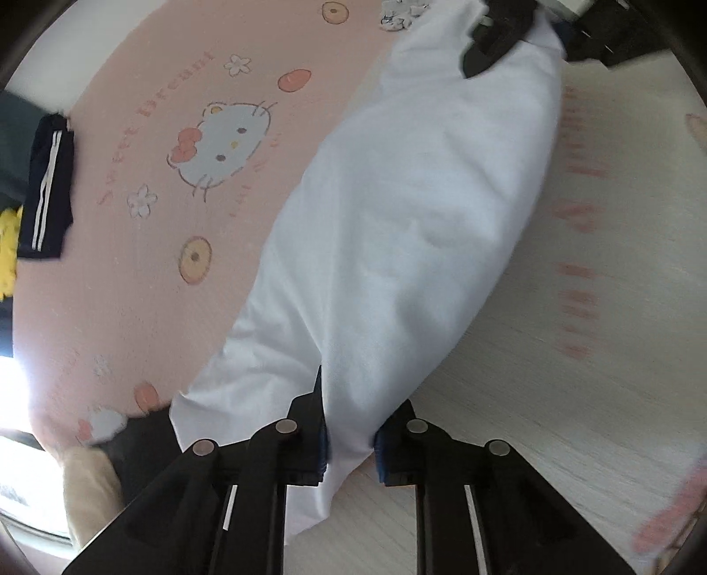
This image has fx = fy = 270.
Of the spot at pixel column 515, row 301 and the spot at pixel column 300, row 468, the lower depth value goes to the spot at pixel column 300, row 468.
Of the spot at pixel column 564, row 305 and the spot at pixel column 313, row 481, the lower depth value goes to the spot at pixel column 313, row 481.
Of the spot at pixel column 577, row 224 and the spot at pixel column 299, row 439, the lower depth value goes to the spot at pixel column 299, row 439.
In the real scene, the spot at pixel column 300, row 468 and the spot at pixel column 515, row 301 are separated by six inches, point to point.
Measured in 3D, the distance from the spot at pixel column 564, row 305 to the spot at pixel column 313, row 481 is six inches.
The camera is separated from the spot at pixel column 562, row 293 by five inches.
The spot at pixel column 577, row 224 and the spot at pixel column 299, row 439 sit about eight inches from each other.
